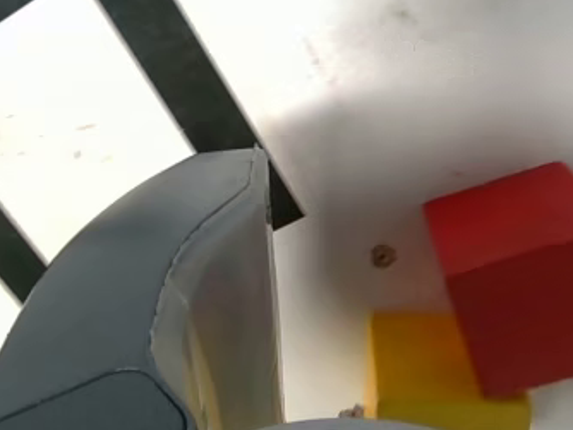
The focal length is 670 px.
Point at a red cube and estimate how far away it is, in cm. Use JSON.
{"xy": [529, 250], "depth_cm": 15.4}
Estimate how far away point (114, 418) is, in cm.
7.1
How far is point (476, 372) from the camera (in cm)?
16.9
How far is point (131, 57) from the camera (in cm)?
17.9
